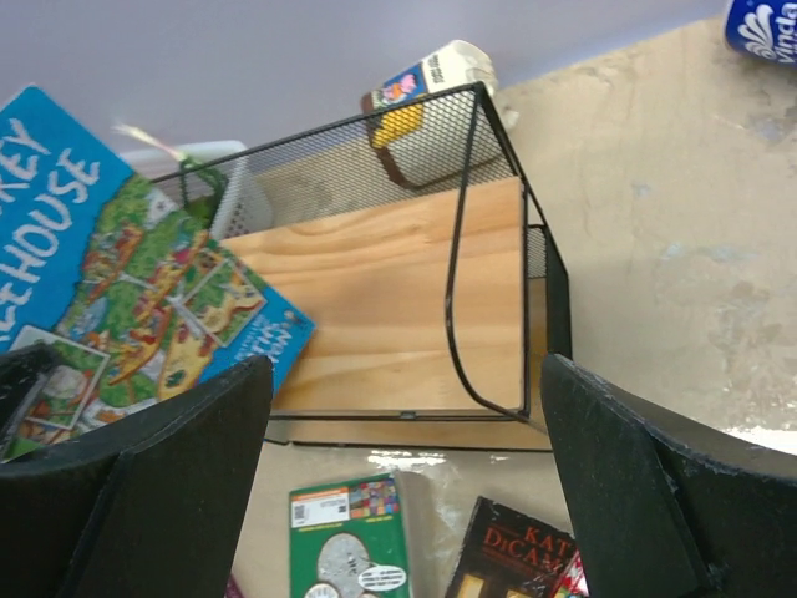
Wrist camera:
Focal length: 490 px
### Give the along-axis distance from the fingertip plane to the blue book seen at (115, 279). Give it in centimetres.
8.0 centimetres

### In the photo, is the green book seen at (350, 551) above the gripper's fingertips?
no

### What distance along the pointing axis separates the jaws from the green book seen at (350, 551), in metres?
0.026 metres

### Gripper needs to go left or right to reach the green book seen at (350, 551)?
left

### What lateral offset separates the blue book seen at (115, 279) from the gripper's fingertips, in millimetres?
142 millimetres to the left

